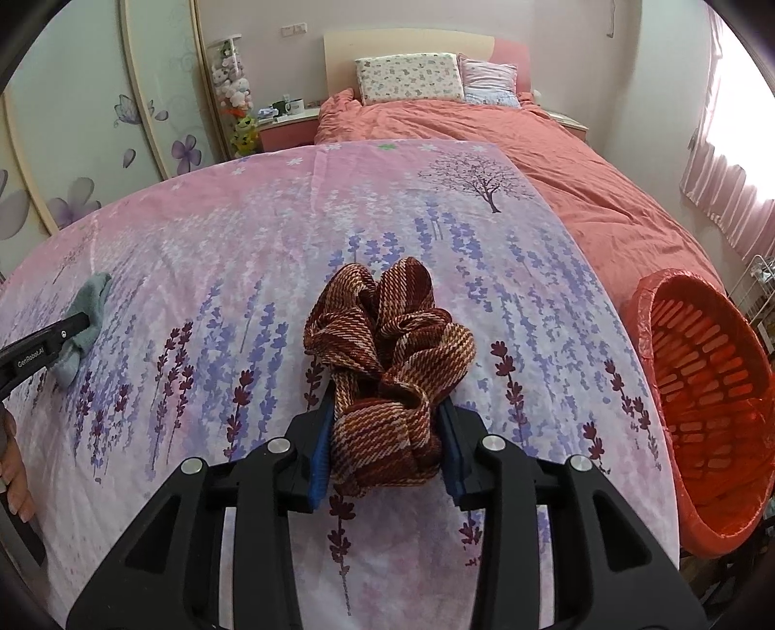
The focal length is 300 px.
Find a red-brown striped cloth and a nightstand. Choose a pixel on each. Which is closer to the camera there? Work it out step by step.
Red-brown striped cloth: at (393, 359), depth ~ 10.9 cm
Nightstand: at (286, 126), depth ~ 148.9 cm
Comparison: 10.9 < 148.9
Answer: red-brown striped cloth
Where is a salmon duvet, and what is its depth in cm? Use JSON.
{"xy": [557, 160], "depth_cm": 96.0}
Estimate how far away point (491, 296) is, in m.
0.162
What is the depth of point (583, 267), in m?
0.177
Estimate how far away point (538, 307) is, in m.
0.156
